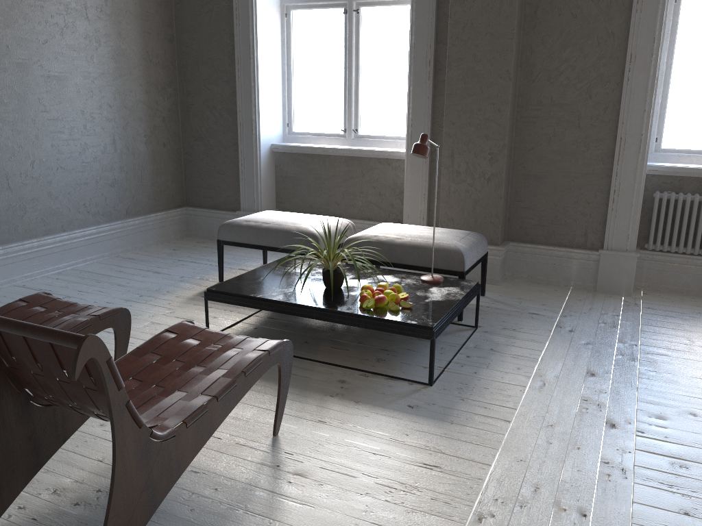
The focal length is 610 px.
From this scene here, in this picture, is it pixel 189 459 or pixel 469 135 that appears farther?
pixel 469 135

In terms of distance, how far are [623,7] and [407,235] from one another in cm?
204

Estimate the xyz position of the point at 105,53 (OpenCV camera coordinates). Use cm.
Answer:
(-211, -163, 472)

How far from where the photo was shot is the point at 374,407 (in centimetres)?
264

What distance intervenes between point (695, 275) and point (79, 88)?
4.70 m

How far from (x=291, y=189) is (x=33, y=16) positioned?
7.57 feet

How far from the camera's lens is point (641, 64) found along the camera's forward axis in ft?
12.9

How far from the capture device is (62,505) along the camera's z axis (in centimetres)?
197

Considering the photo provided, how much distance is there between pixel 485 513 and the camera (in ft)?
6.47

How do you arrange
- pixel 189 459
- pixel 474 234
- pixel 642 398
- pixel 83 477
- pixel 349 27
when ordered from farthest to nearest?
pixel 349 27 → pixel 474 234 → pixel 642 398 → pixel 83 477 → pixel 189 459

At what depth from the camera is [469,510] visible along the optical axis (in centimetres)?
199

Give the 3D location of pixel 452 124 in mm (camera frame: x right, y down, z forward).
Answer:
(537, -991, 4356)

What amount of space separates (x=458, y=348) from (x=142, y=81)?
11.8ft

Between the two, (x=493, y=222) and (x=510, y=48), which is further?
(x=493, y=222)

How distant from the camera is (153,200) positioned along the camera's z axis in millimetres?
5375

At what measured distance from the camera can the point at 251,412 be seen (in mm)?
2575

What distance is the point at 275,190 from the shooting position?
18.3 ft

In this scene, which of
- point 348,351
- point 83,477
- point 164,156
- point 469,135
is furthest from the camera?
point 164,156

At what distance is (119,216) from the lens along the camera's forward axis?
5040 millimetres

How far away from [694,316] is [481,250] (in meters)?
1.42

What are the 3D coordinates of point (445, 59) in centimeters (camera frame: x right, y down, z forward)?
(51, -149, 446)

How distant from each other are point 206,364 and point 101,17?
11.8 ft

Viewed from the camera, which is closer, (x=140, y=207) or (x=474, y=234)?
(x=474, y=234)
